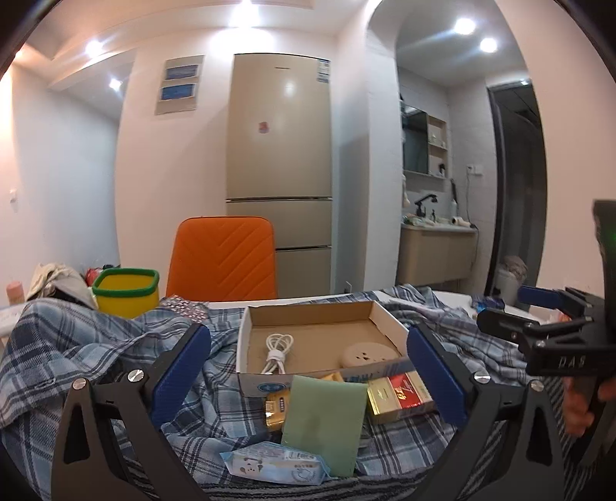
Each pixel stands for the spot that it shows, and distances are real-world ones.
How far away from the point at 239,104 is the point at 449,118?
210.5 cm

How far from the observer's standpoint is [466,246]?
158.4 cm

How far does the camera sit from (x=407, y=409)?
19.7cm

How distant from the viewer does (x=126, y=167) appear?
49.65 inches

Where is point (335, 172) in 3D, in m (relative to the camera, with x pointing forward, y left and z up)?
(1.693, -0.217, 0.637)

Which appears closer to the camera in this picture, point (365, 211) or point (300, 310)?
point (300, 310)

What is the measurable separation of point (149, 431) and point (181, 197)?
1687 mm

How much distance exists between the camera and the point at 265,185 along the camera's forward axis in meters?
1.075

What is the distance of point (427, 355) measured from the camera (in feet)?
0.281

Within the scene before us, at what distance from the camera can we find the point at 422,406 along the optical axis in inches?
7.80

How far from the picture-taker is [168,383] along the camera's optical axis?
0.217 feet

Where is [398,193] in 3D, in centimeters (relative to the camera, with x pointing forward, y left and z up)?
(134.3, -56.3, 39.4)

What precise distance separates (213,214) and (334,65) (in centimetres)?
154.3

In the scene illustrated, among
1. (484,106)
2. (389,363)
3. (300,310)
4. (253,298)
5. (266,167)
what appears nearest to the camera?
(389,363)

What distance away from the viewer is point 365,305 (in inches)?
17.39

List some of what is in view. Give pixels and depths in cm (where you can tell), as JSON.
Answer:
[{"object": "wipes packet", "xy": [275, 468]}, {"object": "fridge", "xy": [279, 185], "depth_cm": 109.1}, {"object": "open cardboard box", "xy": [319, 339], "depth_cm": 37.8}, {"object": "white cable", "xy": [278, 350]}, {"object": "blue plaid cloth", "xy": [77, 347]}, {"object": "red-gold carton", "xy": [400, 393], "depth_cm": 21.9}]

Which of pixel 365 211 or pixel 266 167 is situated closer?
pixel 266 167

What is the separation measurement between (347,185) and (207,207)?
979 mm
